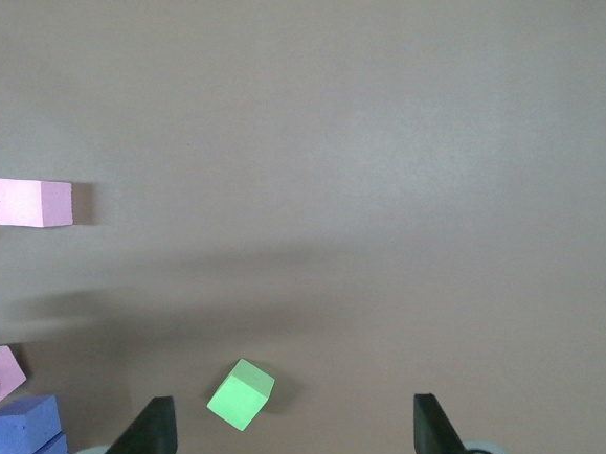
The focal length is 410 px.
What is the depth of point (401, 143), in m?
0.540
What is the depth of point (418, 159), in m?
0.541
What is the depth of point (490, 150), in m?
0.536
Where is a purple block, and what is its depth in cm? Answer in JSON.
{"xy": [25, 424], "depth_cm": 54.2}
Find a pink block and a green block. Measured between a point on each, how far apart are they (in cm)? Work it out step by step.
Pink block: at (25, 203), depth ≈ 50.9 cm
Green block: at (244, 391), depth ≈ 52.8 cm
Difference across the image ≈ 36.8 cm
Depth difference = 52.8 − 50.9 = 1.9 cm
Total distance = √(difference across the image² + depth difference²) = √(36.8² + 1.9²) = 36.8 cm
